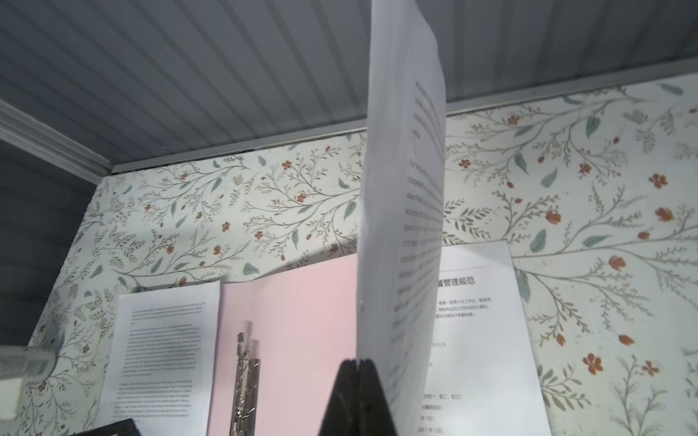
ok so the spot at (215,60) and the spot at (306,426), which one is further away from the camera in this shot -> spot at (215,60)
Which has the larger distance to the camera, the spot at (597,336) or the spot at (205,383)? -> spot at (205,383)
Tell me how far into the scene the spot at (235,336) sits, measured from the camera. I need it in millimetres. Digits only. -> 433
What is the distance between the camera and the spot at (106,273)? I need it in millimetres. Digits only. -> 576
